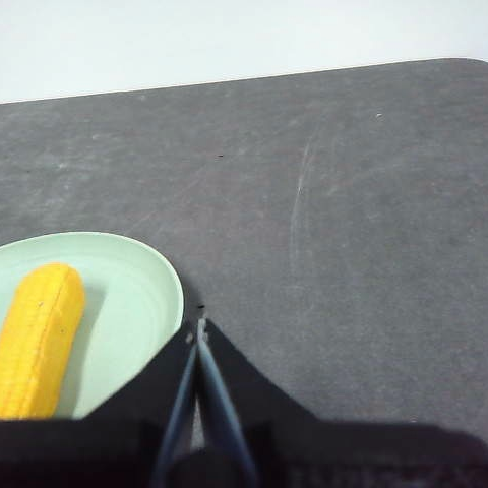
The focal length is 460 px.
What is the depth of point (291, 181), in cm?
44.1
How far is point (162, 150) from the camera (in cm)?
54.3
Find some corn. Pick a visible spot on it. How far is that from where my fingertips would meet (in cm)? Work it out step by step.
Where the fingertips would meet: at (197, 331), depth ≈ 13.4 cm
Corn: at (21, 386), depth ≈ 22.7 cm
Ahead = object depth - fingertip depth = 22.7 - 13.4 = 9.3 cm
Right of the fingertips ≈ -8.7 cm
Down from the fingertips ≈ 4.5 cm
Straight-line distance = sqrt(ahead^2 + right^2 + down^2) = sqrt(9.3^2 + (-8.7)^2 + 4.5^2) = 13.5 cm
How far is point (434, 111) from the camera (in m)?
0.54
